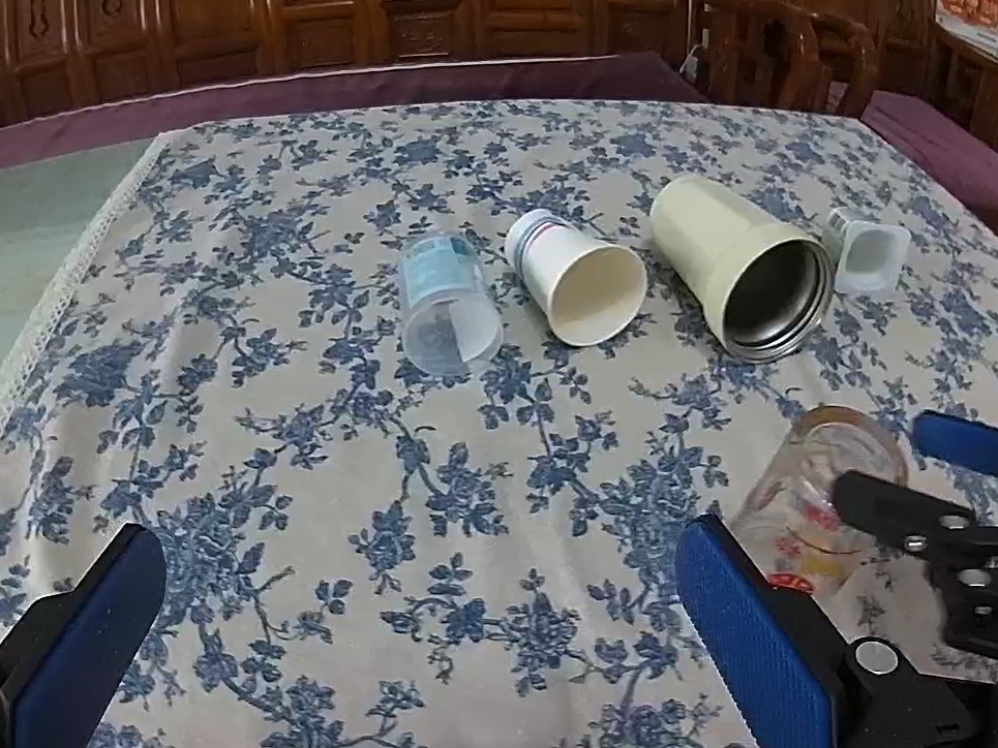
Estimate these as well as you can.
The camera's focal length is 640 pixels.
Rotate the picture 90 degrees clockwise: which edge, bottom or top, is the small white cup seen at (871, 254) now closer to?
bottom

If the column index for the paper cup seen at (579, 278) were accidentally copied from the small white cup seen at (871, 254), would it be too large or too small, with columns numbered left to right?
too large

